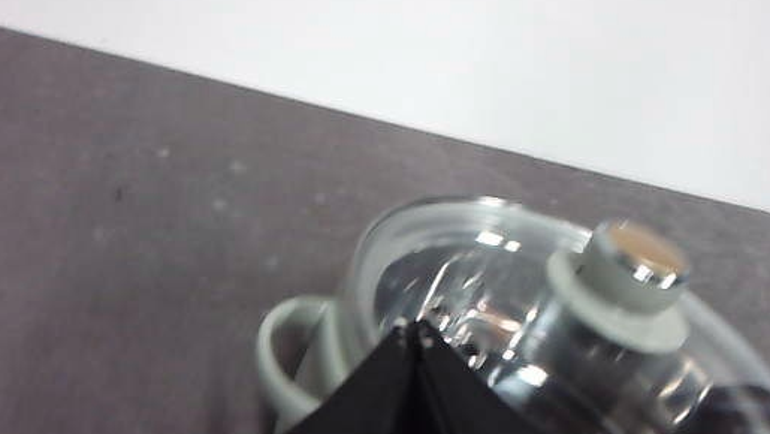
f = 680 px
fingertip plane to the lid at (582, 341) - 147 millimeters
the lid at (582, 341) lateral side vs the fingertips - right
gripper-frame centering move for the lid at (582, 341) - 75 millimeters to the right, then 91 millimeters down
